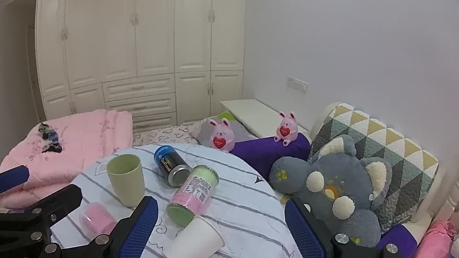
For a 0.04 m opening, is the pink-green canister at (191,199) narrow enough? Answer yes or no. No
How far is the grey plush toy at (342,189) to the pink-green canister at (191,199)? Around 0.620 m
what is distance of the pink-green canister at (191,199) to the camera Around 0.352 m
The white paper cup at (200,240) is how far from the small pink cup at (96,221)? Around 0.194 m
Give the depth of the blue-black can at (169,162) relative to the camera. Around 0.461 m
